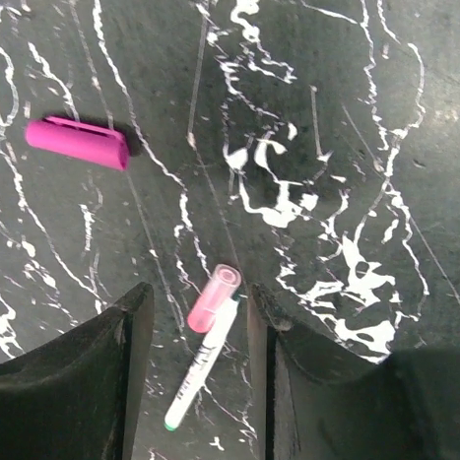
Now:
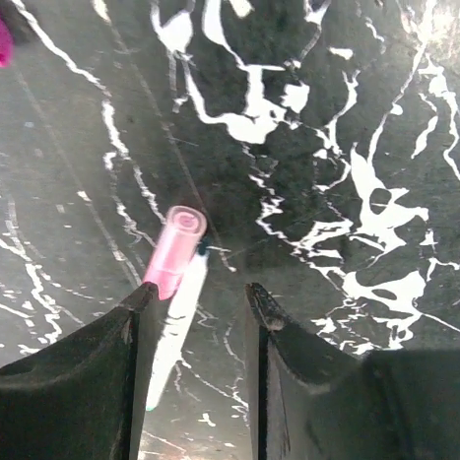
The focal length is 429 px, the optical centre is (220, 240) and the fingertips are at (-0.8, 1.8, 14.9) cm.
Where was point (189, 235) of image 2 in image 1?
[228, 286]
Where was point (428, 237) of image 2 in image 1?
[395, 297]
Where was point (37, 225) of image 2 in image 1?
[113, 271]
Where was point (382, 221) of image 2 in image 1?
[363, 283]
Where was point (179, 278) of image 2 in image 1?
[216, 317]
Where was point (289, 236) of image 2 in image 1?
[298, 291]
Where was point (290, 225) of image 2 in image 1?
[299, 282]
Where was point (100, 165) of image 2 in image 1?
[171, 233]
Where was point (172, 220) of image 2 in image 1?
[217, 273]
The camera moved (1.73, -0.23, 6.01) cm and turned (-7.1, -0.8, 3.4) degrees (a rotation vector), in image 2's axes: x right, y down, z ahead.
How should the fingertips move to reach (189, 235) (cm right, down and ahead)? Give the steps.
Match in image 1: (228, 286)
Lens distortion: small
With the camera's turn undone = (228, 286) rotated by (7.1, 0.8, -3.4) degrees = (235, 232)
Parallax in x = 235 - 189 = 46 px
Pixels from centre = 235 - 220 = 15 px
Depth = (focal length · move right - pixels from centre · move ahead) / parallax = (429 · 1.73 - 15 · 6.01) / 46 = (742.17 - 90.15) / 46 = 652.02 / 46 = 14.2 cm
Right of the camera = (x - centre x) · depth / focal length = (189 - 220) · 14.2 / 429 = -1.0 cm
Down from the camera = (y - centre y) · depth / focal length = (235 - 240) · 14.2 / 429 = -0.2 cm
Offset = (right, down, depth) - fingertips = (-1.0, -0.2, 14.2) - (-0.8, 1.8, 14.9) = (-0.2, -2.0, -0.7) cm
Would the fingertips close on that exact spot? maybe
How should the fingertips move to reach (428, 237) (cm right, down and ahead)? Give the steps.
Match in image 1: (395, 297)
Lens distortion: small
With the camera's turn undone = (395, 297) rotated by (7.1, 0.8, -3.4) degrees = (402, 233)
Parallax in x = 402 - 428 = -26 px
Pixels from centre = 402 - 220 = 182 px
Depth = (focal length · move right - pixels from centre · move ahead) / parallax = (429 · 1.73 - 182 · 6.01) / (-26) = (742.17 - 1093.82) / (-26) = -351.65 / (-26) = 13.5 cm
Right of the camera = (x - centre x) · depth / focal length = (428 - 220) · 13.5 / 429 = 6.5 cm
Down from the camera = (y - centre y) · depth / focal length = (237 - 240) · 13.5 / 429 = -0.1 cm
Offset = (right, down, depth) - fingertips = (6.5, -0.1, 13.5) - (-0.8, 1.8, 14.9) = (7.3, -1.9, -1.4) cm
Would the fingertips close on that exact spot? no
